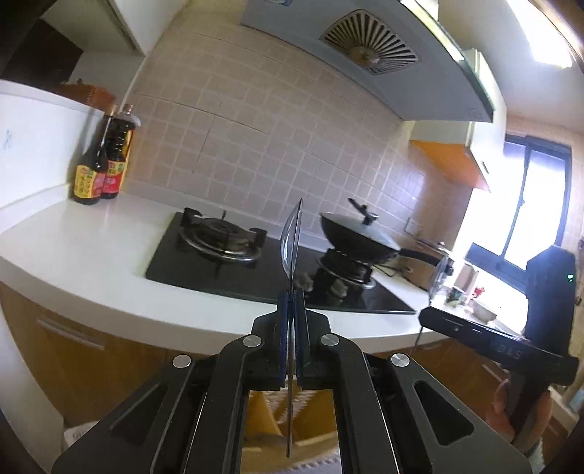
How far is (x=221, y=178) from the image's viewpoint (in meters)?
0.756

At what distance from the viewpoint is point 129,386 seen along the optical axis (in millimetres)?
256

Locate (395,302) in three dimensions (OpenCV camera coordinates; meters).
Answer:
(0.323, 0.189, 0.628)

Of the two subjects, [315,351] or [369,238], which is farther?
[369,238]

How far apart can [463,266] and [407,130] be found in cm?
87.0

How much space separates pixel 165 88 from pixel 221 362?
865 millimetres

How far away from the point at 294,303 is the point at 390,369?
59mm

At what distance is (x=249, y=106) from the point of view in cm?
69.0

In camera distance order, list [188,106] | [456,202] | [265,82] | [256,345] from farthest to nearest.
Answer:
[456,202] > [265,82] > [188,106] > [256,345]

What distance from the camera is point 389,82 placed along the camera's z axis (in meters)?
0.698

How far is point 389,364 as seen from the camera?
6.3cm

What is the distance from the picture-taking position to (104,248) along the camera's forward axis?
0.972ft

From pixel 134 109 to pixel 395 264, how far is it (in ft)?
4.730

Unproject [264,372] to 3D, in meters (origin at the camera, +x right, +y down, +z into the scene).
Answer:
(-0.009, 0.044, 0.067)

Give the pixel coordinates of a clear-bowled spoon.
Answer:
(292, 237)

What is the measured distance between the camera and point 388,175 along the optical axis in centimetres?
100.6

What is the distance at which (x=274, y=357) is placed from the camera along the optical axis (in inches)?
2.90

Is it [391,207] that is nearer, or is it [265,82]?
[265,82]
